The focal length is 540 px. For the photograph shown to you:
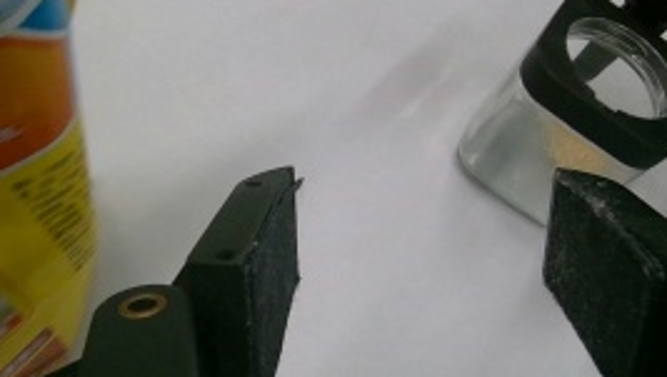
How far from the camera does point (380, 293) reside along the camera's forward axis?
23.8 centimetres

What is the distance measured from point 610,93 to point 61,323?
0.242 m

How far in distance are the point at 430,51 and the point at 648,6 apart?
115 millimetres

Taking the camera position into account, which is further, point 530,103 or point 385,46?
point 385,46

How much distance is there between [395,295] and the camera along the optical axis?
24.0 centimetres

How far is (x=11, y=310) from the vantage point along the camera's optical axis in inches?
5.56

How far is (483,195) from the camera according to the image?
27.7 cm

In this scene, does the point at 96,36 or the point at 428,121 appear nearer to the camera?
the point at 96,36

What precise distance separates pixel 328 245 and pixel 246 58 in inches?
4.27

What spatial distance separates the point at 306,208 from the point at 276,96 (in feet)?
0.207

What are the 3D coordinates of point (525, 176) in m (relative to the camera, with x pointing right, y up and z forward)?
(0.094, 0.006, 0.258)

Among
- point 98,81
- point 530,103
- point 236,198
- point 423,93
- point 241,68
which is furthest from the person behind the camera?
point 423,93

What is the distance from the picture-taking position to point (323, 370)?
0.216 meters

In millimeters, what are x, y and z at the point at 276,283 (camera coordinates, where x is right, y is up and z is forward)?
(-9, -16, 90)

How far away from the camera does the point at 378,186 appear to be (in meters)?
0.264

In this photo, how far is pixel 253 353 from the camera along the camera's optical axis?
7.7cm

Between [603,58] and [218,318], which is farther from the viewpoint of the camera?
[603,58]

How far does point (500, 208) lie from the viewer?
0.277 meters

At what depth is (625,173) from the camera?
223 mm

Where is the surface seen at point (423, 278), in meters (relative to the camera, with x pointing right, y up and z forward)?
(0.042, -0.042, 0.247)

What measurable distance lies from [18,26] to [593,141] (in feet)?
0.662

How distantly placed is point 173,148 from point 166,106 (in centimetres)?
2.3

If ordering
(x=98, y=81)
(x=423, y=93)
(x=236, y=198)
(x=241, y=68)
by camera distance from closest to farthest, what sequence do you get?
(x=236, y=198), (x=98, y=81), (x=241, y=68), (x=423, y=93)
